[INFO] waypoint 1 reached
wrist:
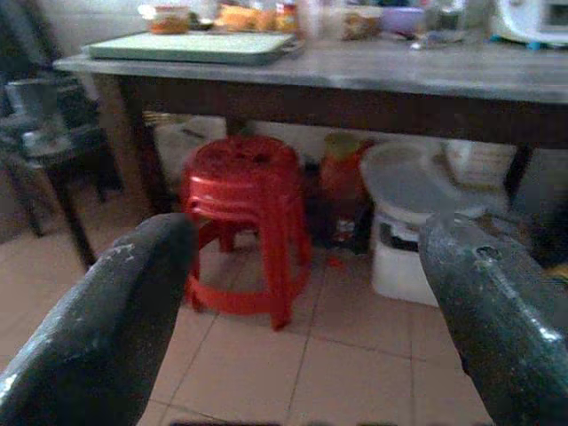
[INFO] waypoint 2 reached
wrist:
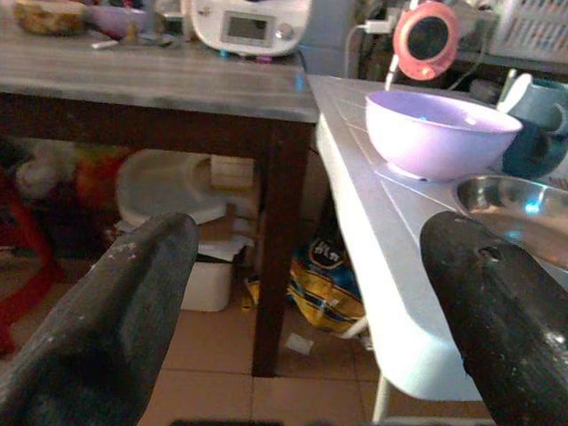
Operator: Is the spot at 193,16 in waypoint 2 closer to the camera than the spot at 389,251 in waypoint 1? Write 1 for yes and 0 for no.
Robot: 1
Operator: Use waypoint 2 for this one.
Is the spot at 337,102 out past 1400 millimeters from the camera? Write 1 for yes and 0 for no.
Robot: 0
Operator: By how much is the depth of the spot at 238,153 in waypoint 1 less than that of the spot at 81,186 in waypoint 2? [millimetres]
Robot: 191 millimeters
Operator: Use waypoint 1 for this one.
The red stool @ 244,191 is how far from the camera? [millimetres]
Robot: approximately 774 millimeters
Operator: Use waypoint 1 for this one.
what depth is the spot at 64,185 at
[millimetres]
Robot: approximately 958 millimeters
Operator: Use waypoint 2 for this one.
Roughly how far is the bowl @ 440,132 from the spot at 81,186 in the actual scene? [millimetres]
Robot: approximately 1074 millimeters
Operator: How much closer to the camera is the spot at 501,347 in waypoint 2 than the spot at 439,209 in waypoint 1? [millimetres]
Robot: 902 millimeters
